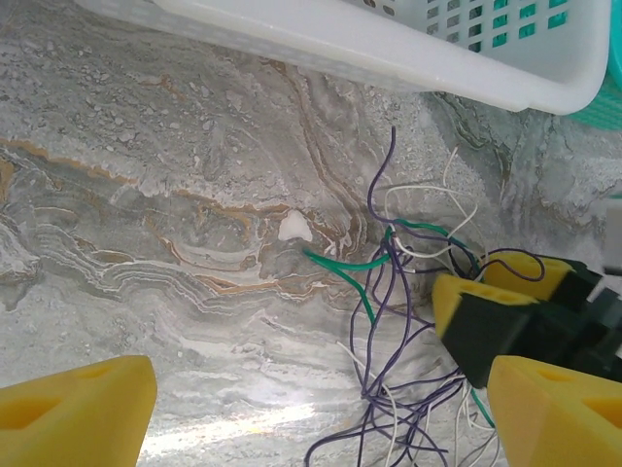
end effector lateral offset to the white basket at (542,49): 11.2 cm to the right
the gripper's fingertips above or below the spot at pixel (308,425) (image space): Above
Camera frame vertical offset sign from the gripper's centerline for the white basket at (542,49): Up
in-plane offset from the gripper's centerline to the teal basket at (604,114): 22.1 cm to the right, then 2.9 cm up
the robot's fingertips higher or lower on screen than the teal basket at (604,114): Lower
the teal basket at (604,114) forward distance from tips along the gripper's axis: 24.0 cm
